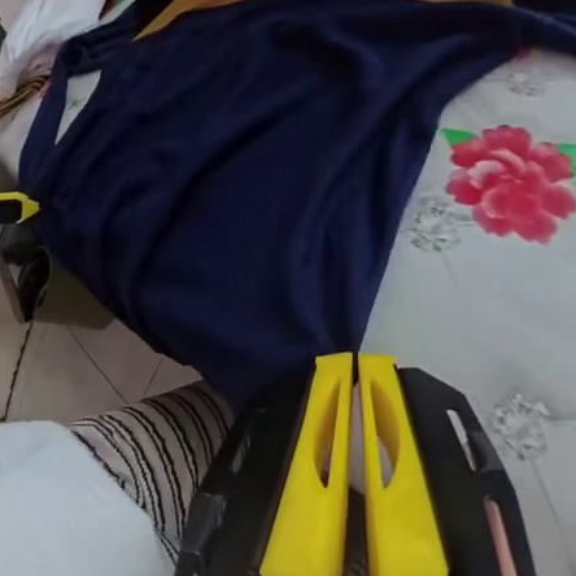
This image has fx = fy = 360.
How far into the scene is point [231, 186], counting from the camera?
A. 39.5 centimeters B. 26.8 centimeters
B

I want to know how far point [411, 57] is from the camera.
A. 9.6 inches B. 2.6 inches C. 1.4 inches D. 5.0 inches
A

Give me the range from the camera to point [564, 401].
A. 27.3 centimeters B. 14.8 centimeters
B

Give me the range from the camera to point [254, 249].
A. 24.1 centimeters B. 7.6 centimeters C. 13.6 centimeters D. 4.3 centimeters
A

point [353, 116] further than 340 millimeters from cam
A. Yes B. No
B

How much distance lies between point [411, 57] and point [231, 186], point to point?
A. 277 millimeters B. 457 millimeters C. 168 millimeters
C

